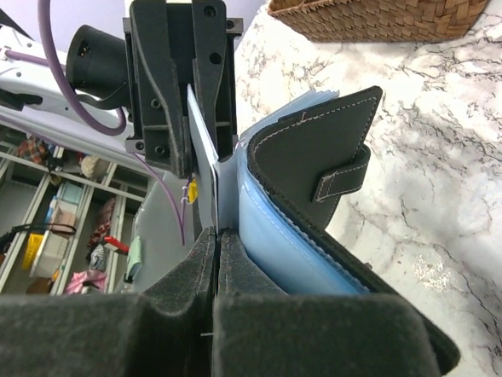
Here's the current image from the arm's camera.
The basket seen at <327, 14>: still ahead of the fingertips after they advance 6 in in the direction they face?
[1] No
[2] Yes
[2] Yes
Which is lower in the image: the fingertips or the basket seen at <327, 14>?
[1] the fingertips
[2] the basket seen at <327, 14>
[1] the fingertips
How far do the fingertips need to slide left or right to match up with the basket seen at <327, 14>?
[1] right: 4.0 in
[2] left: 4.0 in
[1] right: 4.0 in
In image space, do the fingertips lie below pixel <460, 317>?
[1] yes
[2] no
[2] no
